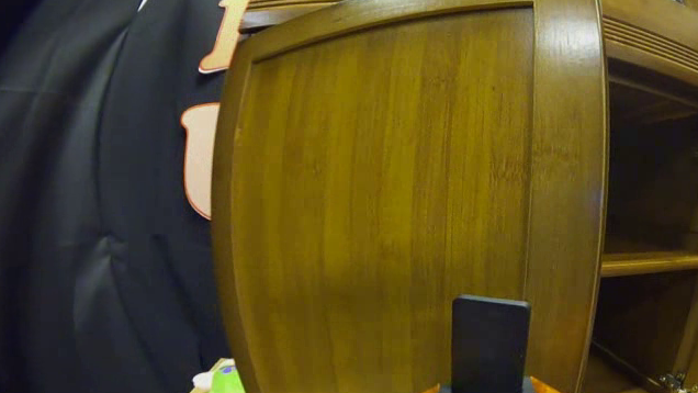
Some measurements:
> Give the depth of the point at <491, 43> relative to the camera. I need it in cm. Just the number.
16
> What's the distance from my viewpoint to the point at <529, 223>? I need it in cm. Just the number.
14
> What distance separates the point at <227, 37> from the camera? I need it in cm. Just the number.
81
